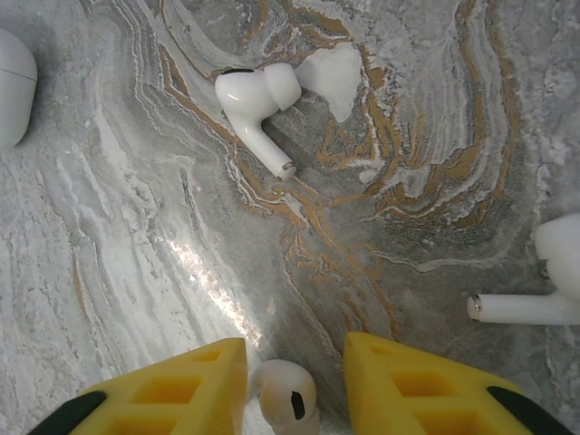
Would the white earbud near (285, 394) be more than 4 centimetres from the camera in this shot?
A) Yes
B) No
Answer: A
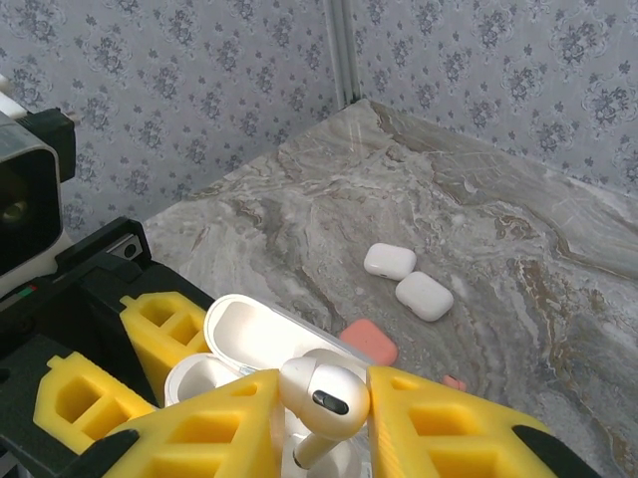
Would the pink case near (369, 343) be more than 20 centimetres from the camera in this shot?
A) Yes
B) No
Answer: A
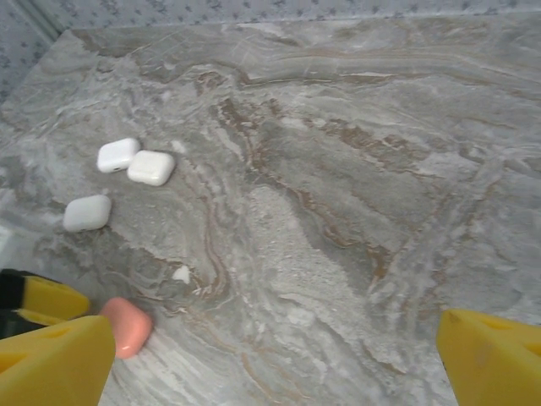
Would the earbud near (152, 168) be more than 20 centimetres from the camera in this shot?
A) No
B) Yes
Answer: B
